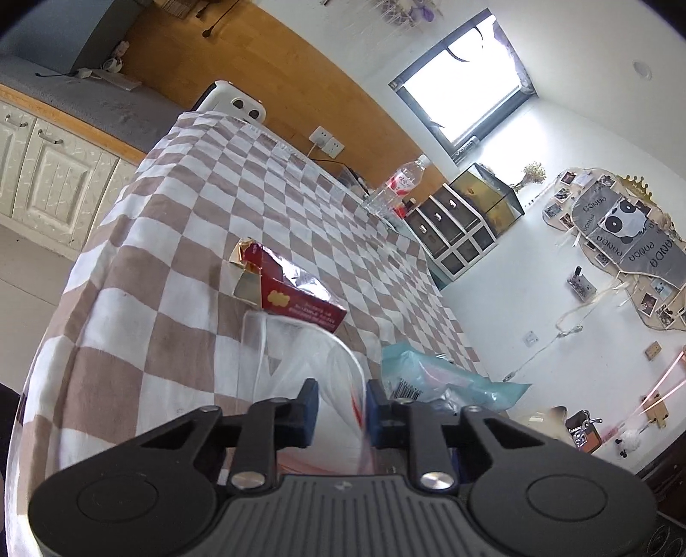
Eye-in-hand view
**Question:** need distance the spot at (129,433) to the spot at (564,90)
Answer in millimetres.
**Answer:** 2043

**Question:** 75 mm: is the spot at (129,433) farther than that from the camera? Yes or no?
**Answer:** Yes

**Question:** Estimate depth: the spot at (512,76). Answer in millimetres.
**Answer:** 1319

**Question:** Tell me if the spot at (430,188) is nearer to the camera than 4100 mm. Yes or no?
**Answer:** Yes

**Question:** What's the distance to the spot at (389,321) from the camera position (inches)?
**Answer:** 15.6

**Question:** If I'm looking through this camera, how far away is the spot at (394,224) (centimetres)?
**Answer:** 137.5

